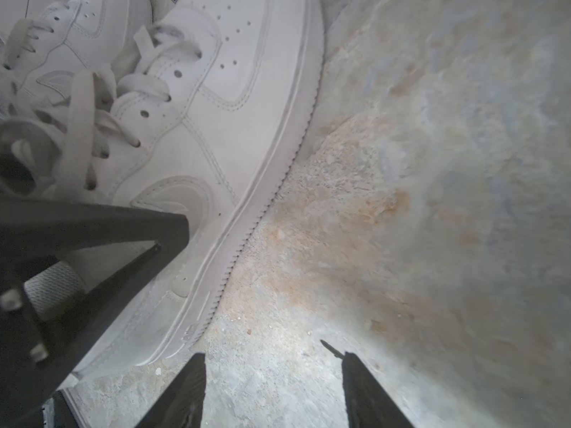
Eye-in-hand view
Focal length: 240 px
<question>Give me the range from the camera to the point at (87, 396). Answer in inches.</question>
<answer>10.7 inches</answer>
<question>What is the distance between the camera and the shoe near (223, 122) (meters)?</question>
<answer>0.144 meters</answer>
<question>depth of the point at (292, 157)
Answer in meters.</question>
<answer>0.163 meters</answer>
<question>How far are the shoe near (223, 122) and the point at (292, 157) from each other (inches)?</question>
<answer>1.9 inches</answer>
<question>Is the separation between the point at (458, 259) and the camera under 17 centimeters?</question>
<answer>yes</answer>
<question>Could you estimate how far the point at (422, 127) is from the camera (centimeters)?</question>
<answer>13.3 centimeters</answer>
